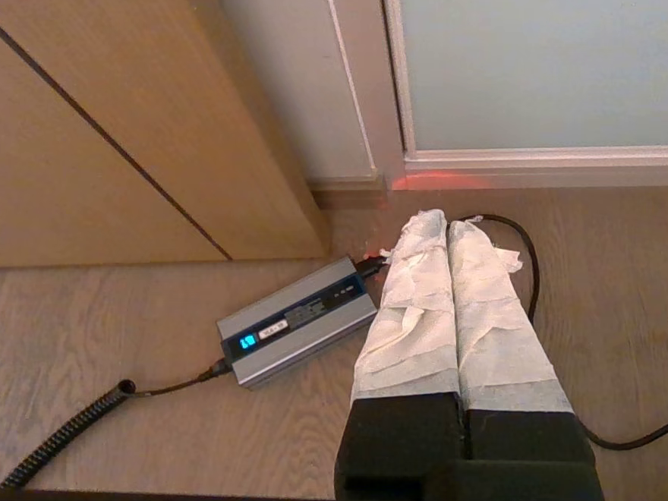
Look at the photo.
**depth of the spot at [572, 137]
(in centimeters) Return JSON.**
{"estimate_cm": 70.4}

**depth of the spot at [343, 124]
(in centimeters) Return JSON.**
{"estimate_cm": 69.6}

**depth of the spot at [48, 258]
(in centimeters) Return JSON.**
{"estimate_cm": 85.5}

